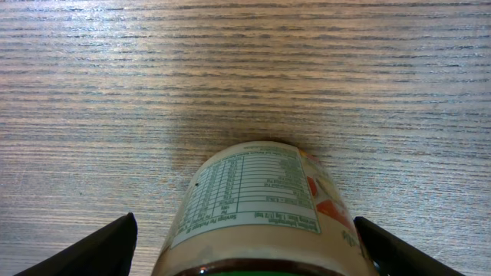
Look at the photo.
> how far do my fingers have to go to hit the jar at pixel (257,207), each way
Use a full sentence.
Using the gripper's own axes, the move from the fingertips to the jar at pixel (257,207) is 4 millimeters to the right, 25 millimeters up and 17 millimeters back.
